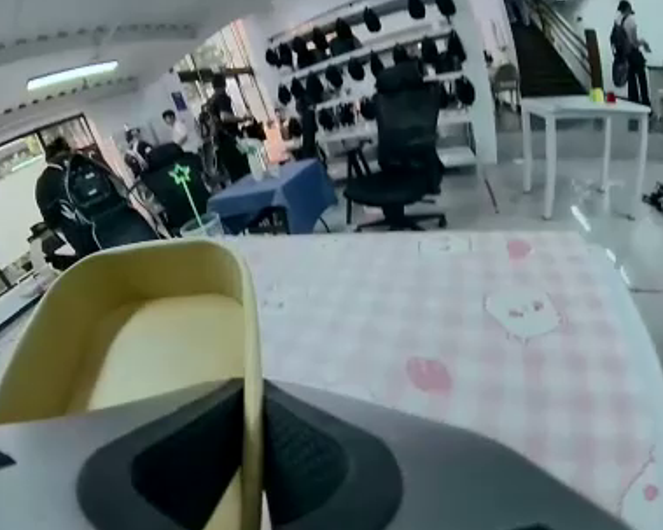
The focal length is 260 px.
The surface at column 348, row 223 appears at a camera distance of 8 ft.
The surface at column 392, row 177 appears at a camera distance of 6 ft.
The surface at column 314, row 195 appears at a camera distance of 6 ft.
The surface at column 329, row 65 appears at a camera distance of 8 ft.
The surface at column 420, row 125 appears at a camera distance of 5 ft.
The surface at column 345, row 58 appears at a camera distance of 8 ft.
